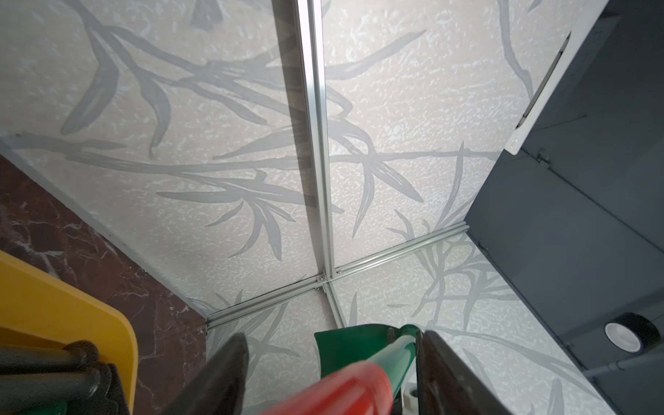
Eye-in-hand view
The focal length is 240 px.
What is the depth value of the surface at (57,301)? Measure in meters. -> 0.241 m.
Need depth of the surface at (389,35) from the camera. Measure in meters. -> 0.384 m.
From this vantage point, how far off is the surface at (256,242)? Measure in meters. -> 0.618 m.
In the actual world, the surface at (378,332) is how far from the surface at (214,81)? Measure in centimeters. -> 37.8 cm.
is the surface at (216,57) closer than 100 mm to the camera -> No.
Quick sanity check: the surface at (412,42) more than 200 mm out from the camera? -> Yes.
